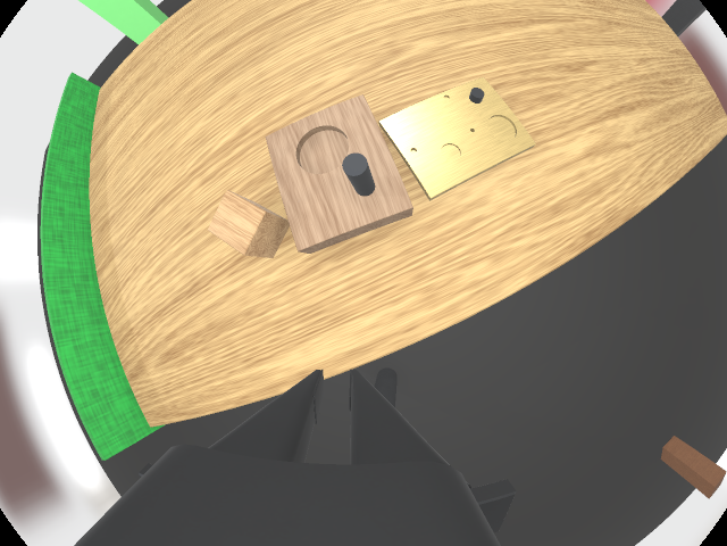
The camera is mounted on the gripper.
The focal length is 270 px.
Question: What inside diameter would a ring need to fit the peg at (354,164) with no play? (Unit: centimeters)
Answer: 1.9 centimeters

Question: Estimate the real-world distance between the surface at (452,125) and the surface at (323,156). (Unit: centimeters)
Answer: 14.3 centimeters

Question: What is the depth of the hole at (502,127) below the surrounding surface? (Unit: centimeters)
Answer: 0.4 centimeters

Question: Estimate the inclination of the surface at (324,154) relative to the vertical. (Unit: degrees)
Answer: 90°

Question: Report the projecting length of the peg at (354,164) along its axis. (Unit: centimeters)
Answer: 5.4 centimeters

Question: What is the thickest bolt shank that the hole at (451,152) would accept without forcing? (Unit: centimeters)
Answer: 2.2 centimeters

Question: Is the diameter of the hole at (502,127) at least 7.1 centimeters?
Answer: no

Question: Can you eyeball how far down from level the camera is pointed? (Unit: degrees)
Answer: 82°

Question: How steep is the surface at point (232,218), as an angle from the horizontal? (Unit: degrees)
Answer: 0°

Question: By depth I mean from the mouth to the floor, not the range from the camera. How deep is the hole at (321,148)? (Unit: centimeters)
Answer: 1.0 centimeters

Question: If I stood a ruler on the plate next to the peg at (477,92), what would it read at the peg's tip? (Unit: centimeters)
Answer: 1.1 centimeters

